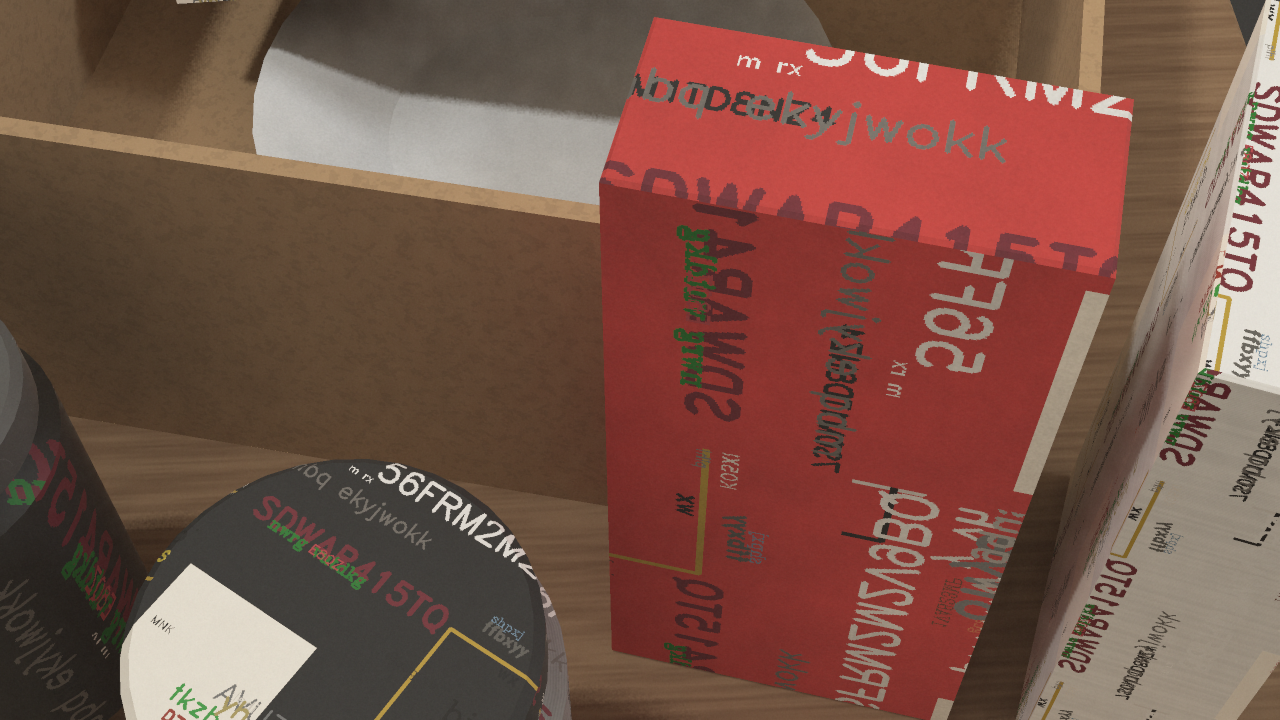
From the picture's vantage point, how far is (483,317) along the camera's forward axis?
39.5cm

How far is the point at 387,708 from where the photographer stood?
289 millimetres

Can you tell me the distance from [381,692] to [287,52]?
11.15 inches

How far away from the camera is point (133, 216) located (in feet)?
1.27

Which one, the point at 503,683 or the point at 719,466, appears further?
the point at 719,466

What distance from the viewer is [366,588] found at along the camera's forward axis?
302mm

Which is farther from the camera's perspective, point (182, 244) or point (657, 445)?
point (182, 244)

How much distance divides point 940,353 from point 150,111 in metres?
0.32

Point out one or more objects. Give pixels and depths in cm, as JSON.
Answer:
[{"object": "box", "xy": [838, 351], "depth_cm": 30.5}]

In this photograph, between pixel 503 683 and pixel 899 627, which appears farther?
pixel 899 627

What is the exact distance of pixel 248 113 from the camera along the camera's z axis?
53.4 cm

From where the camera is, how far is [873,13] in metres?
0.56

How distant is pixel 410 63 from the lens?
53.9cm

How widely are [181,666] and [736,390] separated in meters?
0.11

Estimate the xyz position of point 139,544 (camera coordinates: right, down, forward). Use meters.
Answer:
(-0.133, 0.049, 0.450)

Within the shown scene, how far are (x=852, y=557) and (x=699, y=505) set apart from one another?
0.04 m

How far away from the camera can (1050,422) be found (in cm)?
30.7

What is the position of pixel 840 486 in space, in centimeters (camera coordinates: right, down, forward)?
(4.0, 2.5, 34.2)
